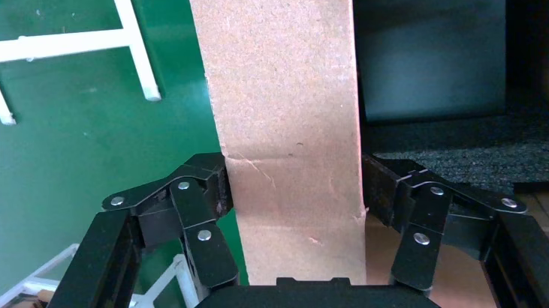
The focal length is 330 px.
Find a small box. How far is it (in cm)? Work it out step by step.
Location: (288, 121)
Edge pixels: (220, 144), (358, 115)
Apparent span = √((358 - 220)² + (144 - 115)²) = 141 px
Physical span ≈ 5.6 cm
Distance from the camera = focal length · physical span / apparent span = 330 · 5.6 / 141 = 13.1 cm
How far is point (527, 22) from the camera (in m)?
0.40
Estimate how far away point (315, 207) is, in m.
0.14
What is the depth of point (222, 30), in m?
0.12
